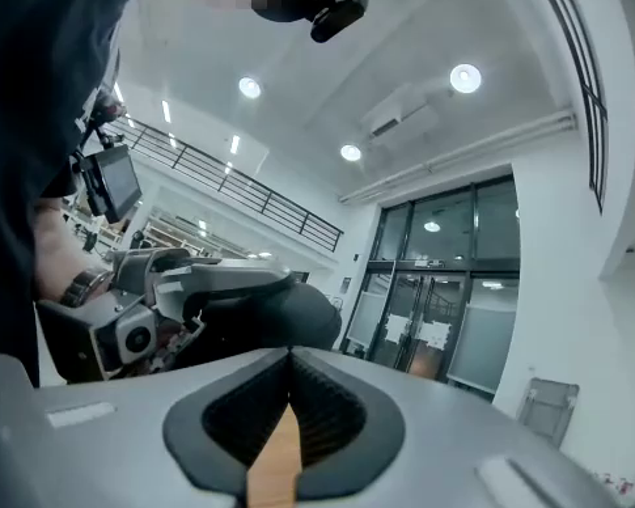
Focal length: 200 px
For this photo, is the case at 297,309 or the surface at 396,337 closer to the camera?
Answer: case at 297,309
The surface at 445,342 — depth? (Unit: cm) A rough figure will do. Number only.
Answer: 283
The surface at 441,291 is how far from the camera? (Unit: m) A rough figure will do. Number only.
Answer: 3.26
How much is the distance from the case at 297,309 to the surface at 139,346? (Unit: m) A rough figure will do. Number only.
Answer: 0.11
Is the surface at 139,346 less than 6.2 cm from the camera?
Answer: no
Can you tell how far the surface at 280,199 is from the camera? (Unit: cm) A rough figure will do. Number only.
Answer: 488
